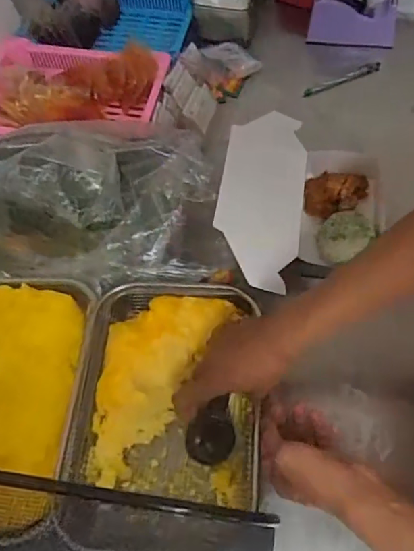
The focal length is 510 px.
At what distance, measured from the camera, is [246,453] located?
603 millimetres

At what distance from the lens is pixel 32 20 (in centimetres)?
84.1

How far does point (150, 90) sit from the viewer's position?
0.81 m

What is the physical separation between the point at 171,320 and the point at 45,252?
18.4cm

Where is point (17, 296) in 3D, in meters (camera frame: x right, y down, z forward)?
(-0.241, 0.024, 0.678)

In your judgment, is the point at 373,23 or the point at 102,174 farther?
the point at 373,23

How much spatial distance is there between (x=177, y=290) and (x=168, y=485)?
8.78 inches

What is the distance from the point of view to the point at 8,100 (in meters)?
0.82

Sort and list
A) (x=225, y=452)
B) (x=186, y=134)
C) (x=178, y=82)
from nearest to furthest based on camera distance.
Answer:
(x=225, y=452)
(x=186, y=134)
(x=178, y=82)

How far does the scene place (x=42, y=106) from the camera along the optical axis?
2.639ft

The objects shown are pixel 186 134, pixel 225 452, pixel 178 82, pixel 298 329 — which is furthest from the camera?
pixel 178 82

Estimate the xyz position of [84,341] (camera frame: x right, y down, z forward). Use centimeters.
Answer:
(-14.9, 7.8, 65.4)

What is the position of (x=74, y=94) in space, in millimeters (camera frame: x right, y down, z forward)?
(-217, -298, 818)

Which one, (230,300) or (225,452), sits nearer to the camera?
(225,452)

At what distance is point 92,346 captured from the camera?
0.66 metres

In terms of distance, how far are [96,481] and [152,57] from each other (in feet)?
2.00

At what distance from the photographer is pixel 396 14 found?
32.31 inches

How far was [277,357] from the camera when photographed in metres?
0.51

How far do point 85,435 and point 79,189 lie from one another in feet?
1.03

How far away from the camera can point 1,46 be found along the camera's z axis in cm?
80.1

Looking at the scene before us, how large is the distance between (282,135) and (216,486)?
0.46 meters

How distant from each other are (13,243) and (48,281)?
0.07m

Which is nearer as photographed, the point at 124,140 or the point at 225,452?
the point at 225,452
